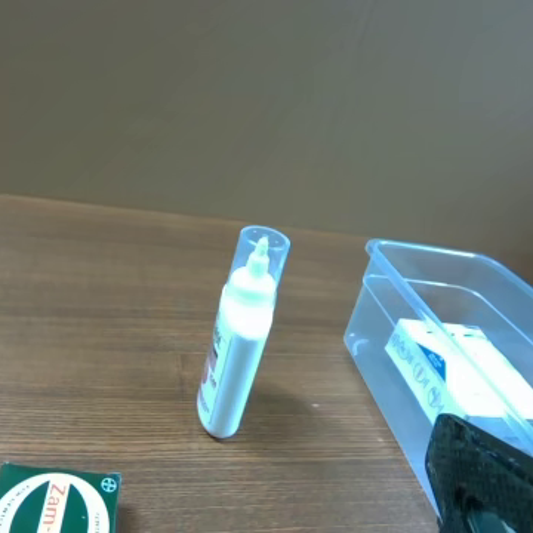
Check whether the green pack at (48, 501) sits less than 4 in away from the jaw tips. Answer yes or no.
no
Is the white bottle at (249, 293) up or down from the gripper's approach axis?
down
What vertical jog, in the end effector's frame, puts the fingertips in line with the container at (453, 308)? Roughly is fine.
down 15 cm
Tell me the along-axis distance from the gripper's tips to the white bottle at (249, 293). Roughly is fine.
17 cm
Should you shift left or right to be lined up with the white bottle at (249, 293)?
right
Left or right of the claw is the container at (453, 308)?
right
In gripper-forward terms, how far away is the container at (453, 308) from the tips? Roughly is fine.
29 cm
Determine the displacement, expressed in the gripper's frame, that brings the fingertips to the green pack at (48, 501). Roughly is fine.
left 7 cm / down 13 cm / forward 8 cm
